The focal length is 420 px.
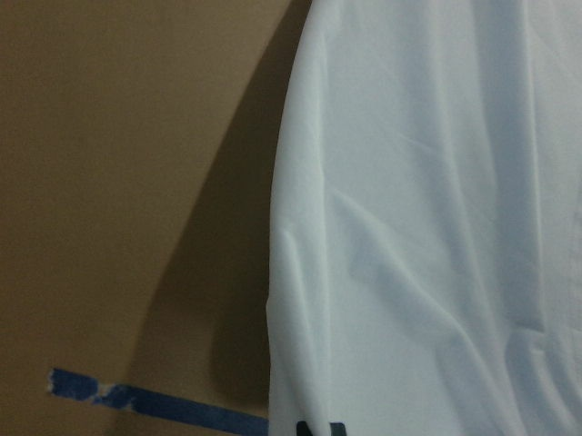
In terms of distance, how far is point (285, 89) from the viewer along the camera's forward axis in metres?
0.225

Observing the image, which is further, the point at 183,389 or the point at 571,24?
the point at 571,24

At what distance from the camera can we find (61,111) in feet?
0.570

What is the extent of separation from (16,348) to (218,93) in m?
0.139

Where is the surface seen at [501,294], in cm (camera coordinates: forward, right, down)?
(30.2, 15.0, 5.3)

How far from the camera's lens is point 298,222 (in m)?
0.189

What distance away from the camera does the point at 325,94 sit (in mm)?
236

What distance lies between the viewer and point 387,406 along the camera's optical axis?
249 millimetres

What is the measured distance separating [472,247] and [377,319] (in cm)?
9.3

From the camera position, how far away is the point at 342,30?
0.242 m

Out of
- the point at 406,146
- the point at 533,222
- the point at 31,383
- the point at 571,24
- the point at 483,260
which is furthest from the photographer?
the point at 571,24

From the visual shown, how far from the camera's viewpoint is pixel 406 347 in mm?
258

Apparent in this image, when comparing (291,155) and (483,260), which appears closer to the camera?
(291,155)

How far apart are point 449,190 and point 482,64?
0.100 metres

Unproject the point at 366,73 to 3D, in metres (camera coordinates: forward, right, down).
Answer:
(0.250, 0.045, -0.087)

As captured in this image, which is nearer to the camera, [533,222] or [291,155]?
[291,155]

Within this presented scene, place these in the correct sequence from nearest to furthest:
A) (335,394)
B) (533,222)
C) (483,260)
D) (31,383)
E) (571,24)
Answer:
1. (31,383)
2. (335,394)
3. (483,260)
4. (533,222)
5. (571,24)

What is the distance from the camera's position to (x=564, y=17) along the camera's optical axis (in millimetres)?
358

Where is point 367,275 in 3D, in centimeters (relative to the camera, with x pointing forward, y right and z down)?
(24.5, 4.4, 3.2)

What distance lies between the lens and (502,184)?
308 millimetres

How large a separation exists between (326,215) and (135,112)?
0.110 metres

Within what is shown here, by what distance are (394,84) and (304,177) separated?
103 mm

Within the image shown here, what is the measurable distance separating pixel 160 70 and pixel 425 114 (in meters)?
0.166
